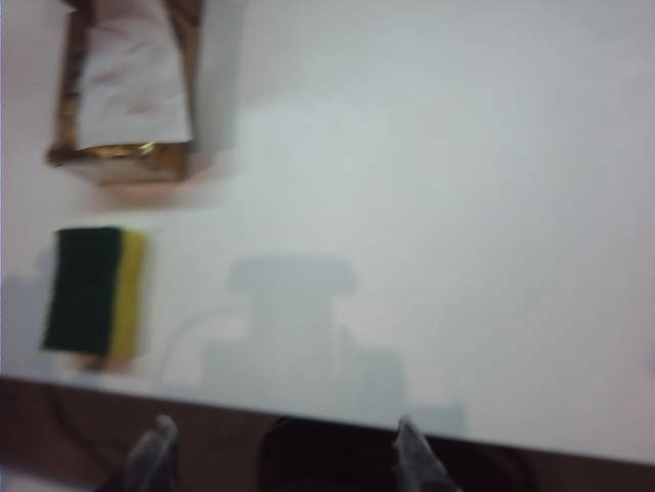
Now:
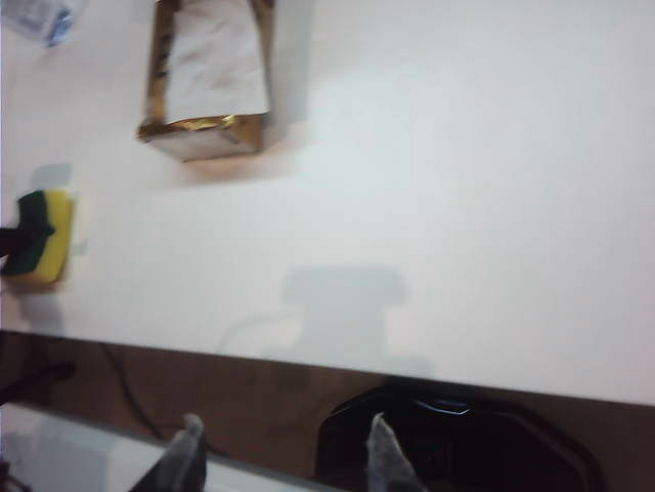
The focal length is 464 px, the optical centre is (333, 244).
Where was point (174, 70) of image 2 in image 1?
[87, 91]
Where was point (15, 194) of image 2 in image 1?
out of view
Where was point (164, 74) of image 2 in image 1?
[75, 95]
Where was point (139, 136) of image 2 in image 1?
[48, 160]
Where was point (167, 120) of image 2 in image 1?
[78, 145]
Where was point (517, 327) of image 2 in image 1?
[441, 370]
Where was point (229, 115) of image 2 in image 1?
[148, 143]
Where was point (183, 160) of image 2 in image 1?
[99, 183]
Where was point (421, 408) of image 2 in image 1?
hidden
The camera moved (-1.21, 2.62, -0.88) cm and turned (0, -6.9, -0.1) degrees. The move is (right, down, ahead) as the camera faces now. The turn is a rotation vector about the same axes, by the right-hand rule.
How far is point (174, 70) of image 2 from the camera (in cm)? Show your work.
In image 1: (87, 91)
Lens distortion: small
With the camera's turn undone = (87, 91) rotated by (0, 6.9, 0.1) degrees = (155, 99)
Parallax in y = 99 - 70 = 29 px
Pixels from centre = 99 - 244 = -145 px
Depth = (focal length * move down - pixels from centre * move ahead) / parallax = (464 * 2.62 - (-145) * (-0.88)) / 29 = (1215.68 - 127.6) / 29 = 1088.08 / 29 = 37.5 cm
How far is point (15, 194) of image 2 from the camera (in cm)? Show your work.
In image 1: out of view, so can't triangulate
Depth by eye: about 60.2 cm
